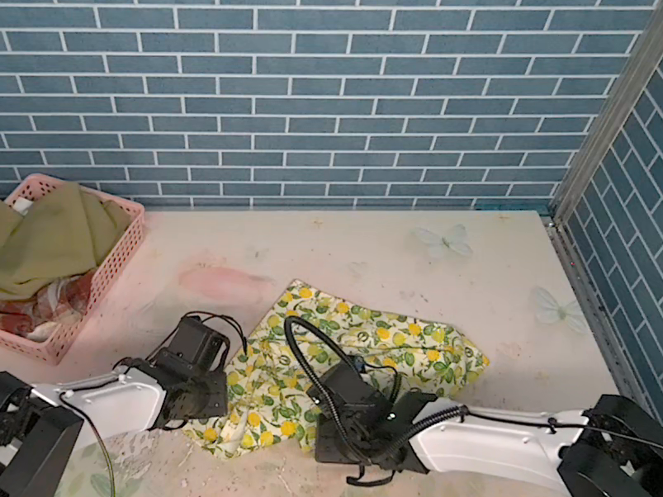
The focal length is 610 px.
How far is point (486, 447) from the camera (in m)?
0.568
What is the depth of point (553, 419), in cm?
53.0
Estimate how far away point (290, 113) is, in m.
1.099
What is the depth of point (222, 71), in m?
1.032
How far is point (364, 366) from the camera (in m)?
0.855
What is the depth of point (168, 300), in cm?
110.3
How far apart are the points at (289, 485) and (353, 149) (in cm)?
62.8
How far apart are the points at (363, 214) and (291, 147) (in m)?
0.220
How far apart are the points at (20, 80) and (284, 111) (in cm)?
46.4
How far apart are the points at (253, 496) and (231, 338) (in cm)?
24.6
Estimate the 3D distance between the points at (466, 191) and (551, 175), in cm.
16.3
